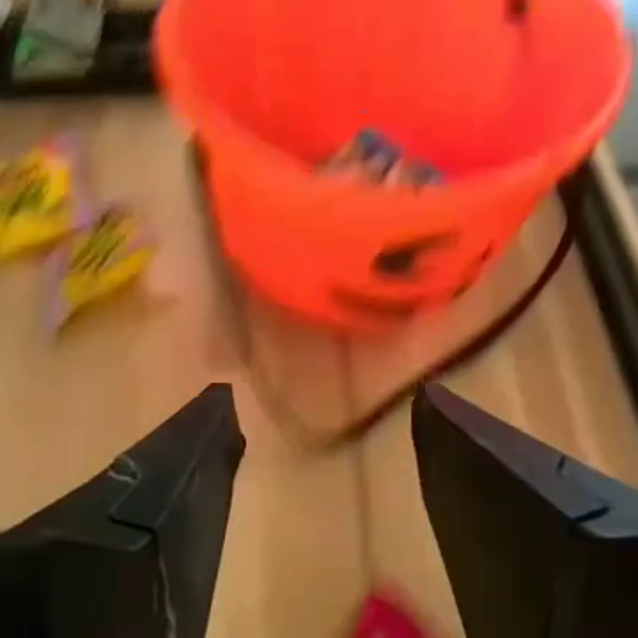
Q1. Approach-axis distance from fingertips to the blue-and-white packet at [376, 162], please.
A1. 21.4 cm

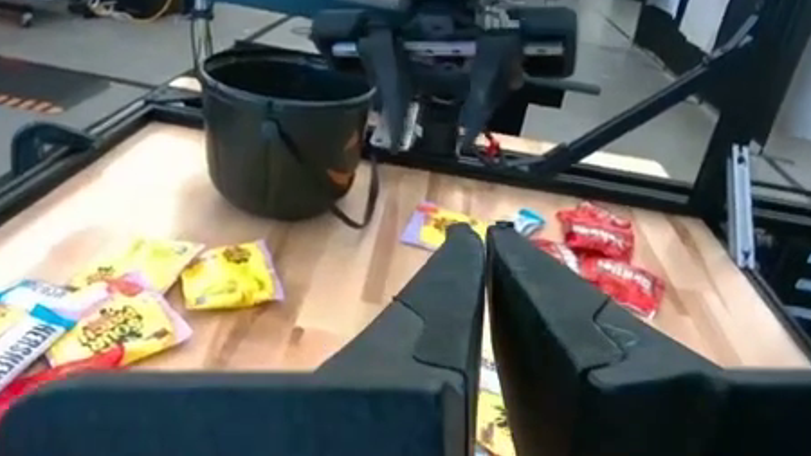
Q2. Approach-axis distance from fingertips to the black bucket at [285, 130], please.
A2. 39.6 cm

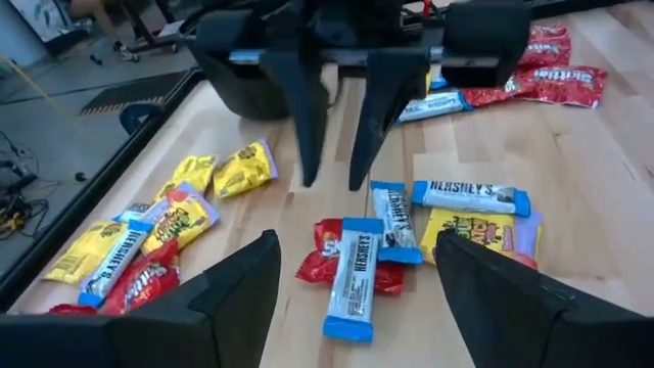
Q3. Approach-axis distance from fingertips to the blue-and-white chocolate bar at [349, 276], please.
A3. 10.9 cm

